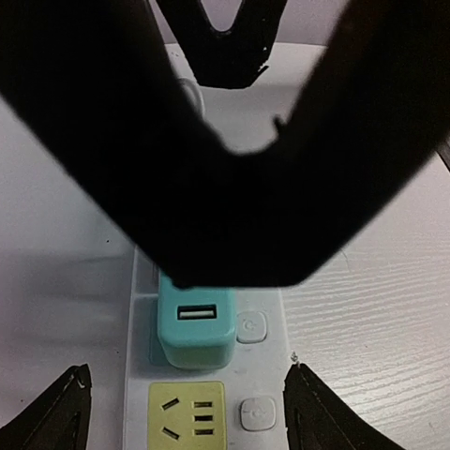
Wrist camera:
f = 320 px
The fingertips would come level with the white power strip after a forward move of 1.0 inches.
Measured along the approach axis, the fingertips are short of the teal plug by 0.5 inches.
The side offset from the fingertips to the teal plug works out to 0.1 inches right.
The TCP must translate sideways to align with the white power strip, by 1.1 inches right.
